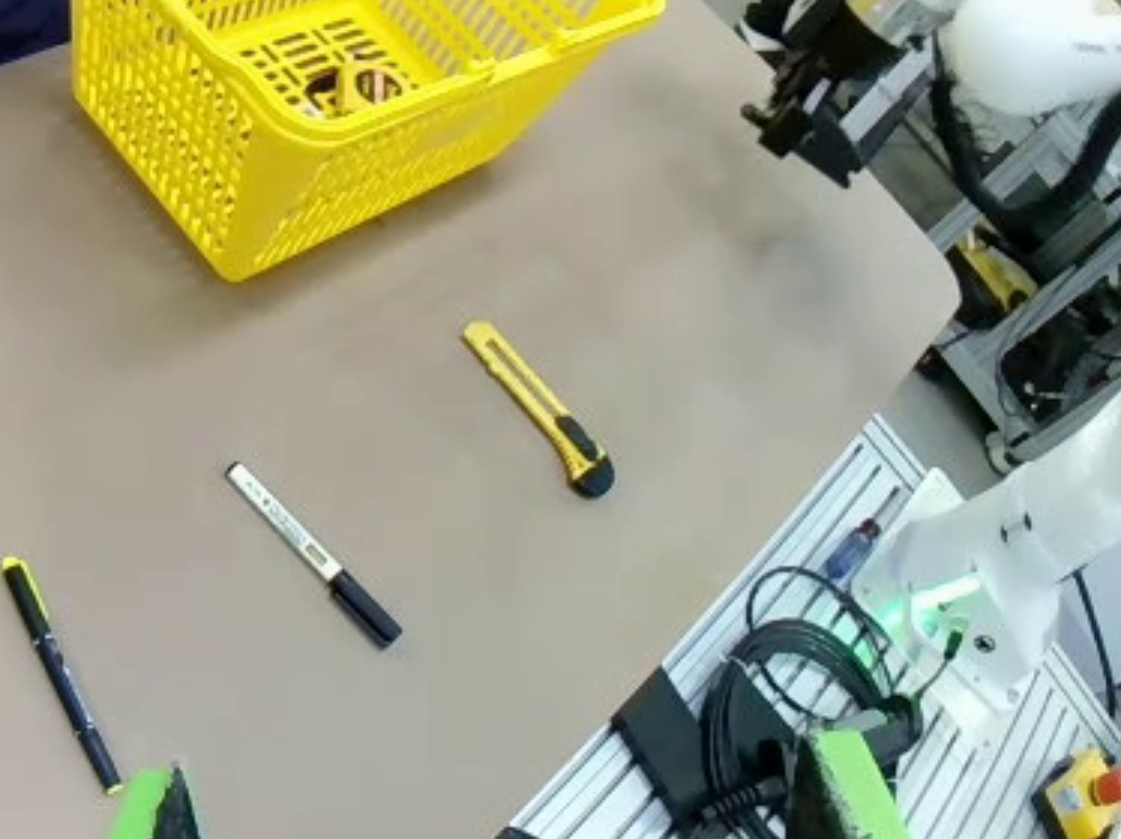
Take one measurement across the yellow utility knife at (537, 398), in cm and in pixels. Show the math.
Physical span ~ 14.3 cm
Opposite edges: (482, 322), (605, 492)
Apparent span = sqrt((605 - 482)**2 + (492 - 322)**2) = 210 px
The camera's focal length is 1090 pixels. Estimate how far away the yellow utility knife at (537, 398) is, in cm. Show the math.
Depth = focal length * physical span / apparent span = 1090 * 14.3 / 210 = 74.2 cm
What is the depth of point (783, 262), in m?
0.931
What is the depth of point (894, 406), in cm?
239.2
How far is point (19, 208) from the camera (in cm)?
64.9
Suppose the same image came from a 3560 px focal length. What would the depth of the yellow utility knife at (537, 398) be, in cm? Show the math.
Depth = focal length * physical span / apparent span = 3560 * 14.3 / 210 = 242.4 cm
